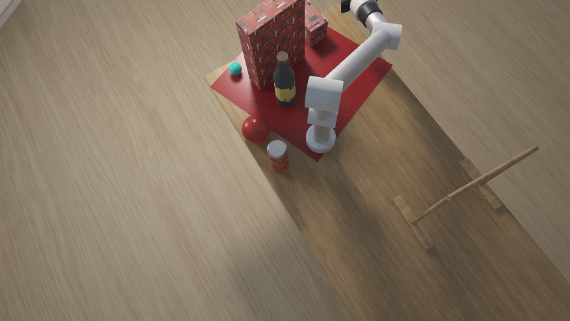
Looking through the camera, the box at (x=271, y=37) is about 106cm away.
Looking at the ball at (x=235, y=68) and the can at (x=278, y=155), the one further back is the ball.
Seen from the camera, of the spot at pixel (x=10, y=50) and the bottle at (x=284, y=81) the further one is the spot at pixel (x=10, y=50).
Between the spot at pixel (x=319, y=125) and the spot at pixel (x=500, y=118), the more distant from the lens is the spot at pixel (x=500, y=118).
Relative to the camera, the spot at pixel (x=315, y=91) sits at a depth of 80cm.
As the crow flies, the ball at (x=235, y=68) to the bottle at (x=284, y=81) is 23cm.
